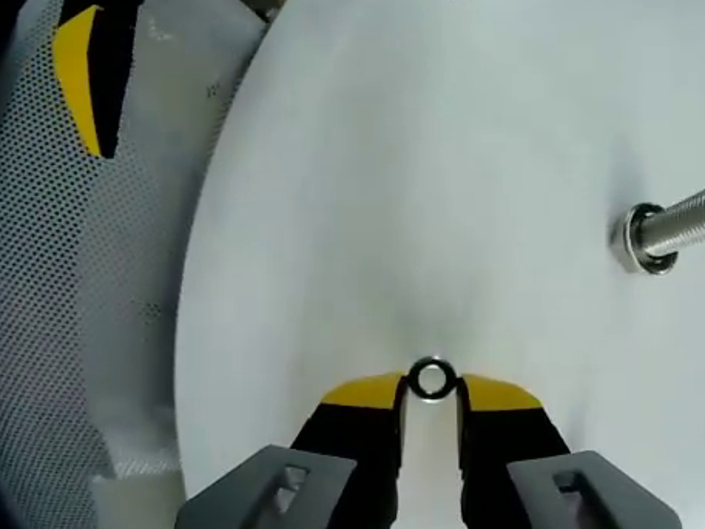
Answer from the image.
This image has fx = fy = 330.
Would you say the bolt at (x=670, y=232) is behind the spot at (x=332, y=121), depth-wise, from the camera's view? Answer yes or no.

No.

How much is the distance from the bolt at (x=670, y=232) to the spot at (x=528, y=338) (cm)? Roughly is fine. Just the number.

8

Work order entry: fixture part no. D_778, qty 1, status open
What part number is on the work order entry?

The part number is D_778.

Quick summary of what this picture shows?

A gripper with black and yellow fingertips holds a small metal ring over a white surface, with a threaded metal rod standing off to the right.

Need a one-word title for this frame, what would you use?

Gripping

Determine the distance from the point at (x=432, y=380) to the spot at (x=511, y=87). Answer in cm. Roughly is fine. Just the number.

15

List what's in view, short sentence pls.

Gripper fingers, a small metal ring, a threaded rod with a nut-like metal piece at its base, a white surface, perforated grey-white material and another black and yellow tip.

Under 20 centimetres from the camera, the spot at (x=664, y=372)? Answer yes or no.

Yes.

